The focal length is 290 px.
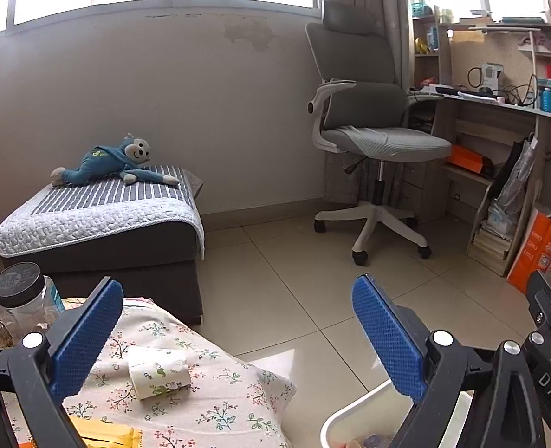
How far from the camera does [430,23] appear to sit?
126.0 centimetres

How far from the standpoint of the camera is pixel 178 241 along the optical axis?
646 millimetres

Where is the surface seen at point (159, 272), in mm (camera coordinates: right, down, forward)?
(-285, 125, 668)

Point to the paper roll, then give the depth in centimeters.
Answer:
(159,376), 31.9 centimeters

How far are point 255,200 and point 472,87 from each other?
1.368 meters

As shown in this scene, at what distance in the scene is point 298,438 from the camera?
0.499 metres

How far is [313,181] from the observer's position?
1.513 metres

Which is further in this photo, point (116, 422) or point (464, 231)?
point (464, 231)

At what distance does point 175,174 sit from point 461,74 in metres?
1.667

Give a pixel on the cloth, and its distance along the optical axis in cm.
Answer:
(197, 418), 30.6 cm

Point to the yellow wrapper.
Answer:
(114, 443)

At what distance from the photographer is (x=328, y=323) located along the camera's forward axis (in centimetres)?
83.5

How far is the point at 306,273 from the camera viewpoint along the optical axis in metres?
1.076

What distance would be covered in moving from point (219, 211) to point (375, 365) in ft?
3.231

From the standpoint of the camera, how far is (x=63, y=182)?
0.751m

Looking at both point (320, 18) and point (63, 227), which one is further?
point (320, 18)

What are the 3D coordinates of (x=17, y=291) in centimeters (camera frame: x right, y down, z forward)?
(-34.5, 10.4, 26.5)

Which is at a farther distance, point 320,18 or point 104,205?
point 320,18

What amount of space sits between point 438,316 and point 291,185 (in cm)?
95.3

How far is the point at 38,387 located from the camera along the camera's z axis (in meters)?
0.044
